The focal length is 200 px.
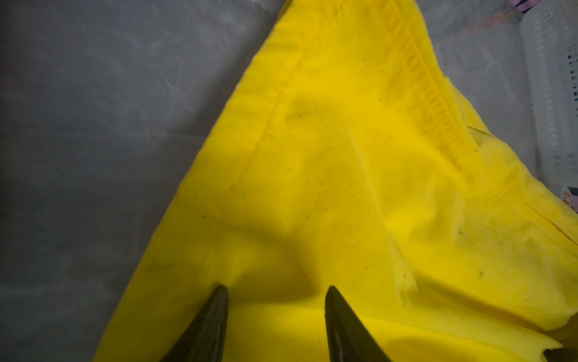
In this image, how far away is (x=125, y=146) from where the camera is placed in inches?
3.39

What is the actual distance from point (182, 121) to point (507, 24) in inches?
19.38

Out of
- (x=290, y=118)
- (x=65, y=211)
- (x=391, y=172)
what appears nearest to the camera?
(x=65, y=211)

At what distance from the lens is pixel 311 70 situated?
11.6cm

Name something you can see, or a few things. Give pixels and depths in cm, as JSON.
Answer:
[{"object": "yellow shorts", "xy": [344, 176], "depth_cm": 11.7}]

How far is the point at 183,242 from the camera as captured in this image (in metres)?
0.090

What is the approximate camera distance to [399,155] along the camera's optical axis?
0.463ft

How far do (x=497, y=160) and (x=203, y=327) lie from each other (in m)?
0.293

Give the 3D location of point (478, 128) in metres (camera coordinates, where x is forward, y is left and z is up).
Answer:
(0.216, -0.217, 0.055)

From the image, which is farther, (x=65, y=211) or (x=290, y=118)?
(x=290, y=118)

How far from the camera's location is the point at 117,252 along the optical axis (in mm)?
82

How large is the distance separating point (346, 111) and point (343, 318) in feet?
0.341

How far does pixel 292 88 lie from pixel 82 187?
0.342 ft

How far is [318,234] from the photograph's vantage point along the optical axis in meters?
0.115

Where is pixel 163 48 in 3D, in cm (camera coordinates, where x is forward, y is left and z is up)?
(9.5, 5.4, 5.9)

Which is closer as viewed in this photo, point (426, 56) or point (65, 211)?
point (65, 211)

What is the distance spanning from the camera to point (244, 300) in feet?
0.320

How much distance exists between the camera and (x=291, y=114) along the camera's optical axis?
0.111 m
